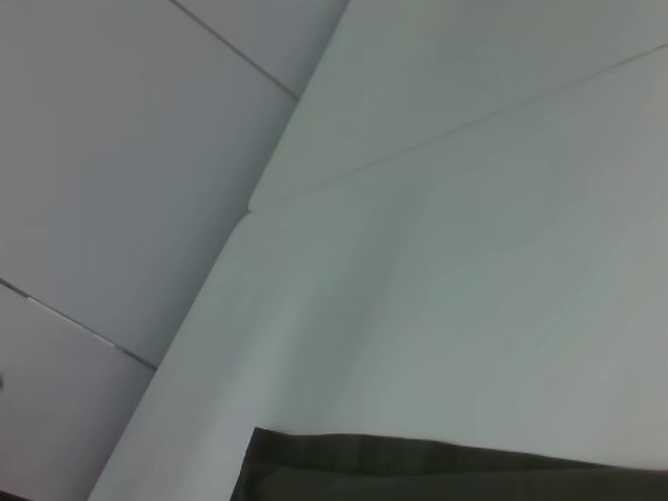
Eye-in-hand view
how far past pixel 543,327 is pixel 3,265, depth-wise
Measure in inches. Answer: 20
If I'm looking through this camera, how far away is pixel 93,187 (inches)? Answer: 41
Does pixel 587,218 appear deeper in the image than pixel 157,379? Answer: no
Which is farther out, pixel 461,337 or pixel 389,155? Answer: pixel 389,155
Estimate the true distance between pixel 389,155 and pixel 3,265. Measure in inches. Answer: 19
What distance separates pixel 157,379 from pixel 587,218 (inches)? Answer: 24
